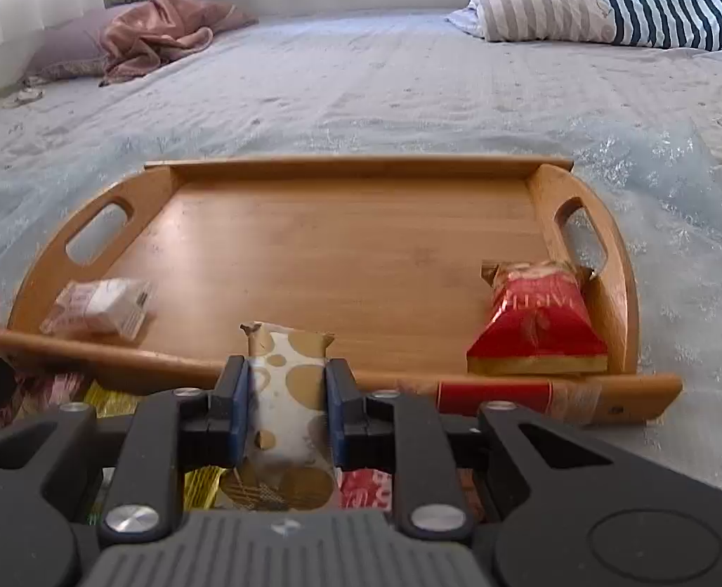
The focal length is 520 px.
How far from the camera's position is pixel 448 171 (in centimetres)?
41.4

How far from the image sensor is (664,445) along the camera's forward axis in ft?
0.673

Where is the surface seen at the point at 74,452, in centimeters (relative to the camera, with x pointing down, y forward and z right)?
(2.6, 7.2, -4.4)

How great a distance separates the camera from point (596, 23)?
0.967 metres

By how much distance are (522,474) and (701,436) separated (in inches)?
7.73

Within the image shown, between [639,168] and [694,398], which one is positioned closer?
[694,398]

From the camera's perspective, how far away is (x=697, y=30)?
3.137ft

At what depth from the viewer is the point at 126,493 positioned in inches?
2.40

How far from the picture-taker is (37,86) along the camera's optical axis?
3.651ft

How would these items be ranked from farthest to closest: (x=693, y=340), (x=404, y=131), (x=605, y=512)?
(x=404, y=131) → (x=693, y=340) → (x=605, y=512)

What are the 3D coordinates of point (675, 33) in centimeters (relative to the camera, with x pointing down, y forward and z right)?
(-57.4, 96.2, 76.8)

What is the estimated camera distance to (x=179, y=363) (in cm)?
23.4

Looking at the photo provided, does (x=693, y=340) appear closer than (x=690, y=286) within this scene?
Yes

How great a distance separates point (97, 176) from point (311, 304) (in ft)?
1.025

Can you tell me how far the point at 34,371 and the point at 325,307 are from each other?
0.170 meters

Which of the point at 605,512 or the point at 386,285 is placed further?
the point at 386,285

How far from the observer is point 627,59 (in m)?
0.864

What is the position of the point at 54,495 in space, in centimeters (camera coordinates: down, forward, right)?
(3.0, 6.2, -4.2)

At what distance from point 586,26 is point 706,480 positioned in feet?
3.544

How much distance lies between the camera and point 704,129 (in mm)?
549

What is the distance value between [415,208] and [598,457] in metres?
0.317

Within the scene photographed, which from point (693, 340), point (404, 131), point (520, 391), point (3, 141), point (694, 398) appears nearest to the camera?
point (520, 391)

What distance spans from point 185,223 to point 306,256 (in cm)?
11.4
